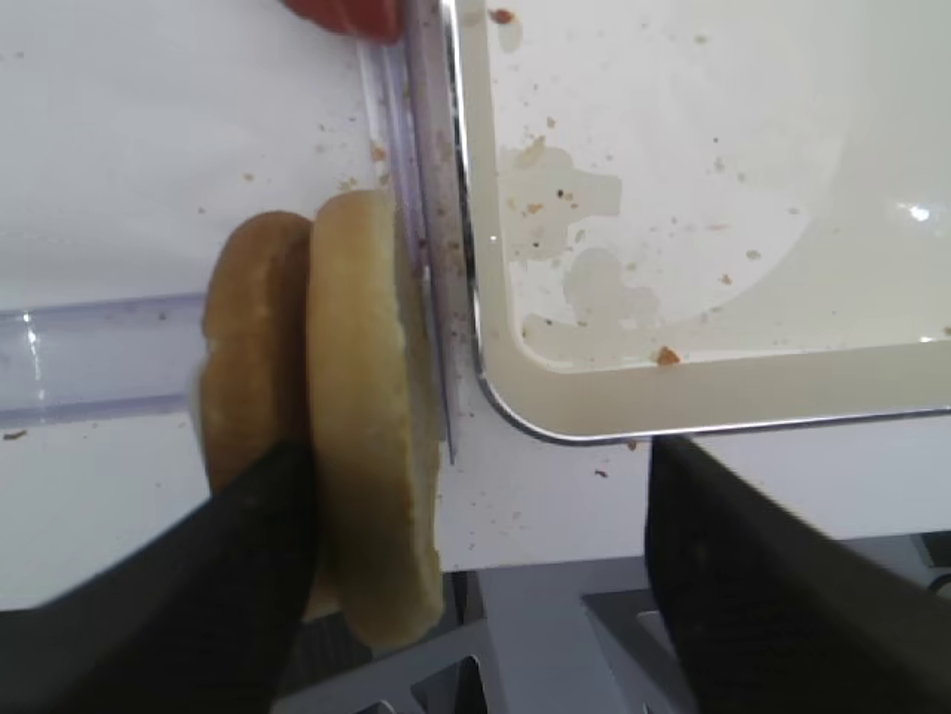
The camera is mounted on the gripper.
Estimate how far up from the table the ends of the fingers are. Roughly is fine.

~94 mm.

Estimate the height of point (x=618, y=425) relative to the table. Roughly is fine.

~23 mm.

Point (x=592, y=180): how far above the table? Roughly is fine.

~0 mm.

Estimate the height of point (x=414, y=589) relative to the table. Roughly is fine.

~96 mm.

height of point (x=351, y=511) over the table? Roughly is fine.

~97 mm.

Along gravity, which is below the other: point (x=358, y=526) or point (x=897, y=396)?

Point (x=897, y=396).

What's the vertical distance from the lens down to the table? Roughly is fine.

~196 mm.

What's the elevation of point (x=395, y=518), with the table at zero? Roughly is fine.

~96 mm.

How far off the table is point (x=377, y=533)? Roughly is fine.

~97 mm.

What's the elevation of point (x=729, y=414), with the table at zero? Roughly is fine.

~22 mm.

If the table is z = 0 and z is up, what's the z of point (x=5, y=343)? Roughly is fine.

~0 mm.

